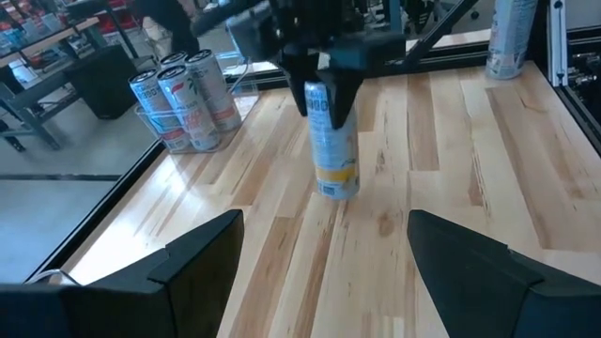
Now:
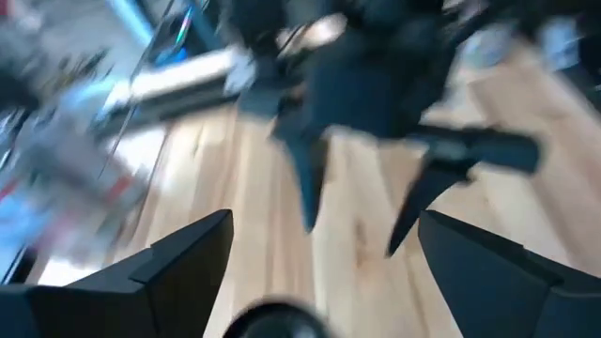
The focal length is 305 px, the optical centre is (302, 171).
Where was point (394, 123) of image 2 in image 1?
moved
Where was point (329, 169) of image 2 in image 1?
[369, 126]
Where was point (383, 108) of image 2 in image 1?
moved
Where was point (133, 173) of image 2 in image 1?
[237, 110]
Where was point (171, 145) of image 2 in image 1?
[261, 104]
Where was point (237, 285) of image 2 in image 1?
[291, 176]
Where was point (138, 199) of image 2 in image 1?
[234, 127]
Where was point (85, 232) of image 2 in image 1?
[202, 130]
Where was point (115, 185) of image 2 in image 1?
[226, 111]
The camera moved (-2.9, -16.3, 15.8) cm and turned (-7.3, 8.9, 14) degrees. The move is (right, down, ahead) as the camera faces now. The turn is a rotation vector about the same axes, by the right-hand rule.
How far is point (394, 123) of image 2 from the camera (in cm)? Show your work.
Match in image 1: it moved, so can't triangulate
Depth by eye ≈ 13.3 cm
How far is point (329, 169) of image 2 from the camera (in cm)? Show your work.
Match in image 1: (369, 126)
Lens distortion: small
With the camera's turn undone = (369, 126) rotated by (7.3, -8.9, -14) degrees = (305, 77)
Disparity in y = 77 - 169 = -92 px
Pixels from centre = 77 - 171 = -94 px
Depth = (focal length * move down - pixels from centre * move ahead) / disparity = (305 * (-16.3) - (-94) * 15.8) / (-92) = (-4971.5 - (-1485.2)) / (-92) = -3486.3 / (-92) = 37.9 cm
